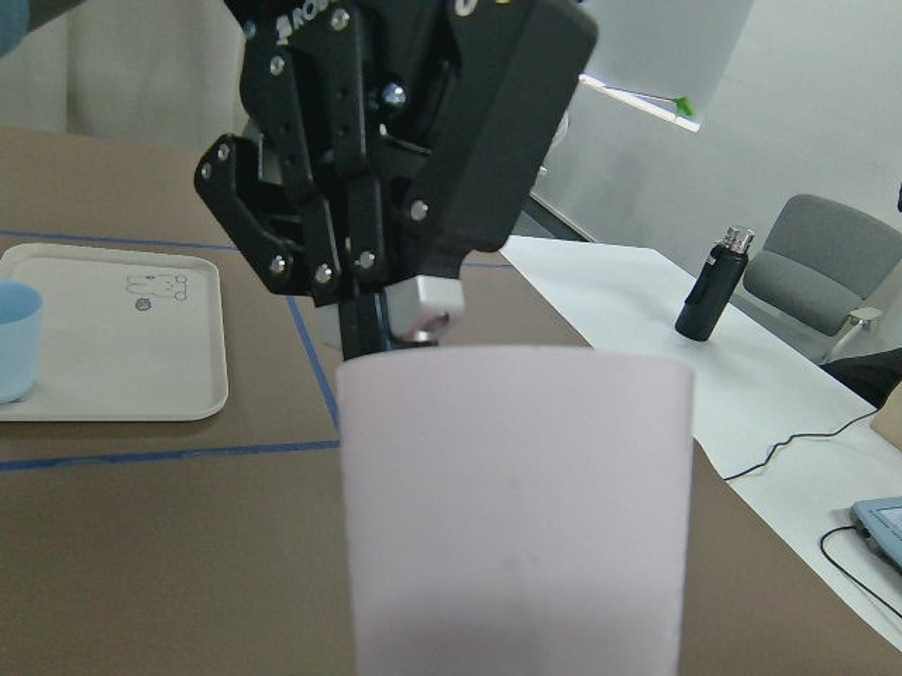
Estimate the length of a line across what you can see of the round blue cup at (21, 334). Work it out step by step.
Real size ~ 9.6 cm
Endpoints: (21, 283), (21, 397)
Size in the image = 397 - 283 = 114 px
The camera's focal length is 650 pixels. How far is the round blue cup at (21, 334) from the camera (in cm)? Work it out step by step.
Distance from the camera = focal length * real size / size in the image = 650 * 9.6 / 114 = 54.7 cm
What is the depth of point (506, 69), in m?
0.16
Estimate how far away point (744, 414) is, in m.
1.09
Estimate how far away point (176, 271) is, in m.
0.79
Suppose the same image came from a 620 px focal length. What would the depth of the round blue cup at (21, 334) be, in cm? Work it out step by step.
Distance from the camera = focal length * real size / size in the image = 620 * 9.6 / 114 = 52.2 cm
